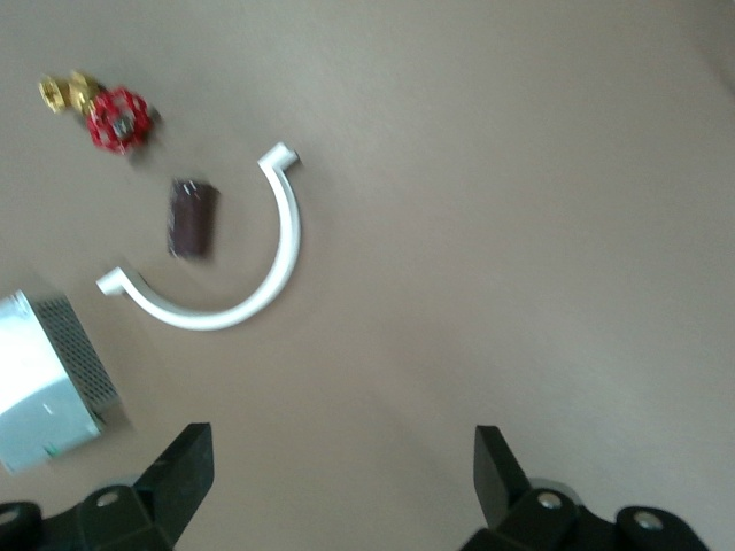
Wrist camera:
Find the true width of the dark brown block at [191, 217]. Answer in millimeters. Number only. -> 37
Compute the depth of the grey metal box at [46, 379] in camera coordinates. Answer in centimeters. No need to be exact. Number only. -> 37
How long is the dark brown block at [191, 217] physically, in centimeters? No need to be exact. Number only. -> 6
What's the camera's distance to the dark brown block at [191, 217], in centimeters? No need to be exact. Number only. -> 35
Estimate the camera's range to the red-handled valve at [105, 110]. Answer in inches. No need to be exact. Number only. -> 13
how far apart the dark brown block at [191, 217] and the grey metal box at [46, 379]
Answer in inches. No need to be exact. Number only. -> 7
